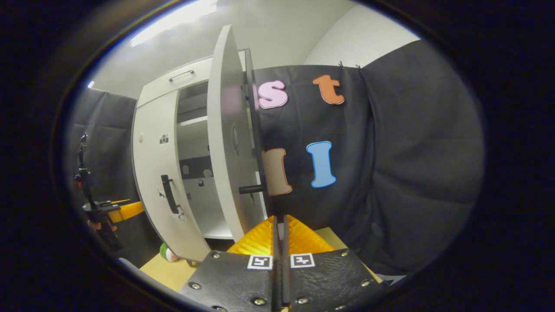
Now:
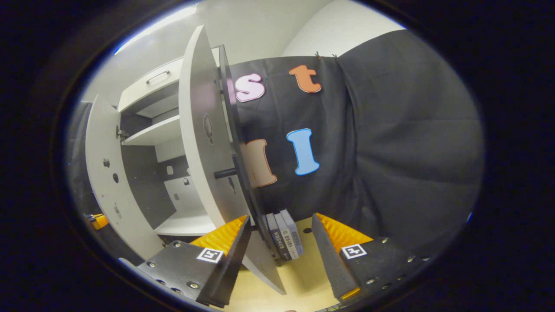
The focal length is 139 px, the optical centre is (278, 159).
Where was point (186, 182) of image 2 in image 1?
[201, 183]
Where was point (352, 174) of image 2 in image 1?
[367, 190]
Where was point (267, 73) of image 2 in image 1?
[291, 81]
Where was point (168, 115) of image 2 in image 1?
[189, 116]
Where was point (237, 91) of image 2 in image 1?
[260, 97]
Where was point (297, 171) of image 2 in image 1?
[313, 184]
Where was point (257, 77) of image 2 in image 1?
[281, 84]
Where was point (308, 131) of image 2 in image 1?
[328, 143]
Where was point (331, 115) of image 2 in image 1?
[352, 129]
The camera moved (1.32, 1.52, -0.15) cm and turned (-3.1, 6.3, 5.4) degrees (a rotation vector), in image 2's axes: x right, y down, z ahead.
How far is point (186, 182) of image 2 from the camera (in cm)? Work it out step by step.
In image 1: (201, 183)
Lens distortion: too large to triangulate
Depth by eye ≈ 48.6 cm
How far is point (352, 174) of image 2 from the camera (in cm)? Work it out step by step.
In image 1: (367, 190)
Lens distortion: too large to triangulate
Depth by eye ≈ 68.4 cm
